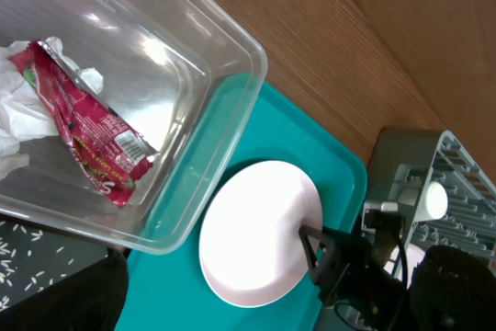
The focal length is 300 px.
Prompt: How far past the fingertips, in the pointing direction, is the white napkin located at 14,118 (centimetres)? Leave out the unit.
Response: 13.7

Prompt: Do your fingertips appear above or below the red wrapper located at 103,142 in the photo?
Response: below

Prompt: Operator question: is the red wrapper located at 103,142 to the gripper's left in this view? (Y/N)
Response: Y

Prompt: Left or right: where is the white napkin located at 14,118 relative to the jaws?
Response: left

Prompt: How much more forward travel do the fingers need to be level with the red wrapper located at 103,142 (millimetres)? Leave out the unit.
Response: 168

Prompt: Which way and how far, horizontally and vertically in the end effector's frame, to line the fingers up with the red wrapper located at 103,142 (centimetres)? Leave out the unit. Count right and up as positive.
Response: [-14.5, -2.1]

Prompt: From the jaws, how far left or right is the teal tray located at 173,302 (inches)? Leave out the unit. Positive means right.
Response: -4.3

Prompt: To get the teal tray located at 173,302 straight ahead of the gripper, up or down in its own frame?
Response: down

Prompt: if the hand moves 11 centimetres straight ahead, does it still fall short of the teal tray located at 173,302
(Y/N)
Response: Y

